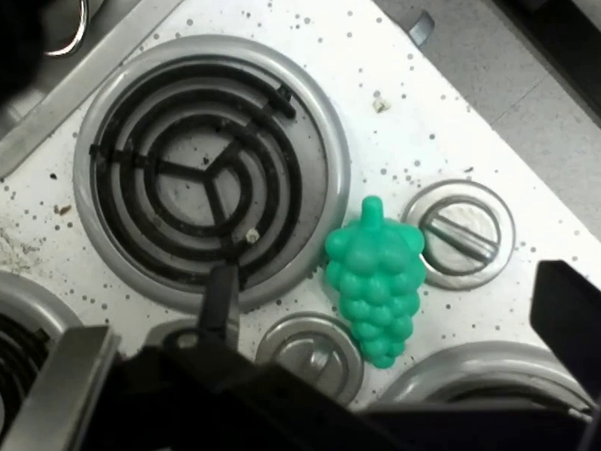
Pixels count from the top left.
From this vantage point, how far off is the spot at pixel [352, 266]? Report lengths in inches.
9.2

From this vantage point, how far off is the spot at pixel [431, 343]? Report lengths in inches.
10.5

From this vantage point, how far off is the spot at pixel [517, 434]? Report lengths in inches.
3.4

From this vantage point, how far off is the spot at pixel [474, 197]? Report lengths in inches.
10.1

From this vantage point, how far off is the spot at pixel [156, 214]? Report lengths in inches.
10.3

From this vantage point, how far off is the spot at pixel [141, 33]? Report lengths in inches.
10.4

